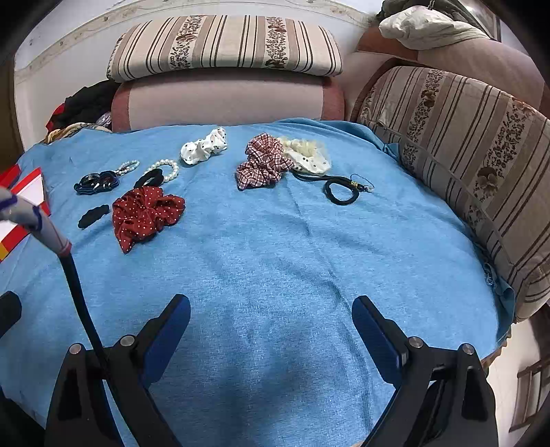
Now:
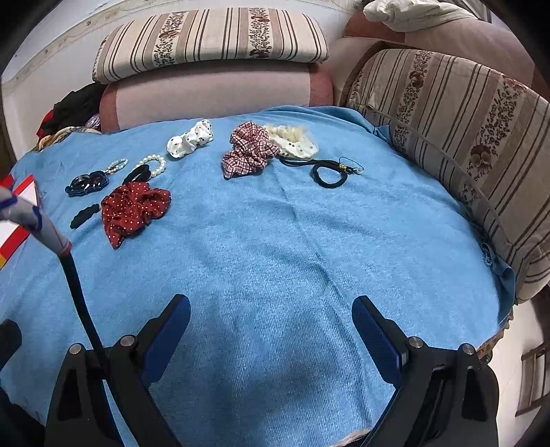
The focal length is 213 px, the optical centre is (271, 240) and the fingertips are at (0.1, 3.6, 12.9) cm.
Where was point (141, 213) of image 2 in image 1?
[154, 219]
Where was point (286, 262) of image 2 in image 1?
[300, 277]
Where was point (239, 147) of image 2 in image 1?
[254, 159]
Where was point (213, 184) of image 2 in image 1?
[228, 194]
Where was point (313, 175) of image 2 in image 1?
[325, 191]
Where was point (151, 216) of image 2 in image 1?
[164, 222]
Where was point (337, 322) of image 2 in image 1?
[347, 338]
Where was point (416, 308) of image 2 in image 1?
[422, 326]
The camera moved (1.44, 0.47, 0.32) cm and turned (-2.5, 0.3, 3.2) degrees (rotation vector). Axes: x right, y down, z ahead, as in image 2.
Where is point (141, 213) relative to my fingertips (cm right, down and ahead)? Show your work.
In image 1: (154, 219)
Lens distortion: too large to triangulate
Depth by eye ~ 20.8 cm
Right of the camera ~ -14.8 cm
Down from the camera ~ -3.0 cm
From the fingertips = (right, down, depth) - fingertips = (-14.8, -3.0, 20.8) - (0.1, 3.6, 12.9) = (-14.9, -6.6, 7.9) cm
Would the fingertips close on that exact spot? no
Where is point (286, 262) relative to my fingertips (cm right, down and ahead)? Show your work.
In image 1: (300, 277)
Lens distortion: too large to triangulate
Depth by eye ~ 20.7 cm
Right of the camera = (x - centre x) * depth / focal length = (286 - 271) * 20.7 / 213 = 1.5 cm
Down from the camera = (y - centre y) * depth / focal length = (262 - 240) * 20.7 / 213 = 2.1 cm
From the fingertips = (right, down, depth) - fingertips = (1.5, 2.1, 20.7) - (0.1, 3.6, 12.9) = (1.4, -1.5, 7.8) cm
Would the fingertips close on that exact spot? no
